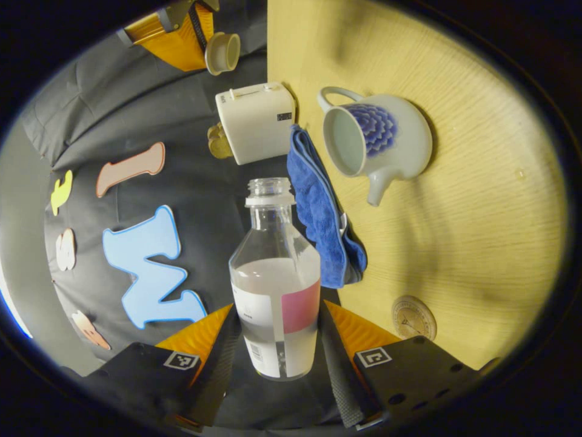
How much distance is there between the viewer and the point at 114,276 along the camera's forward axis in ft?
1.26

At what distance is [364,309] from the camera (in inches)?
13.85

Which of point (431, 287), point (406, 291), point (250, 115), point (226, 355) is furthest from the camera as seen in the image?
point (250, 115)

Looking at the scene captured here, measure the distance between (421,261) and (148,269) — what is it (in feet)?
1.94

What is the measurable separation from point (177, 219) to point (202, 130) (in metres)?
0.33

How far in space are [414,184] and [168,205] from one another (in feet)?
1.76

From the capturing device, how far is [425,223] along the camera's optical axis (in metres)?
0.17

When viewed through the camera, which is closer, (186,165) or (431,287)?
(431,287)

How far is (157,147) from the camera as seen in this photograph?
1.524ft

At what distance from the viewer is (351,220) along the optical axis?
31.8 centimetres

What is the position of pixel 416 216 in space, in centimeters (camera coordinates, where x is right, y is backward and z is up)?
(13.5, -17.6, 0.2)

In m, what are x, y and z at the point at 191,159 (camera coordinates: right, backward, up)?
(-0.284, -0.485, 0.197)

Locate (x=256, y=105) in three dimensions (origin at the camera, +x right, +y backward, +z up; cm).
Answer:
(-6.2, -31.4, 25.1)

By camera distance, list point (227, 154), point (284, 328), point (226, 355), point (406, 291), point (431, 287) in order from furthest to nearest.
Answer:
point (227, 154), point (406, 291), point (431, 287), point (284, 328), point (226, 355)

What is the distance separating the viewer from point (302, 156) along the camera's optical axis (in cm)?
35.8

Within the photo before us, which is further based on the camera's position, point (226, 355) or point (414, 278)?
point (414, 278)

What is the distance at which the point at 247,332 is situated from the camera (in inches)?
4.30

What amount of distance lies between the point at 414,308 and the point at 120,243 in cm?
71.4

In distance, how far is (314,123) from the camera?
0.31 meters

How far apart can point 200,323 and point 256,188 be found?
0.10 metres

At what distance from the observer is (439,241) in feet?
0.49

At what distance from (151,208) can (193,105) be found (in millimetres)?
389

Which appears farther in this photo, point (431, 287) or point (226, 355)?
point (431, 287)
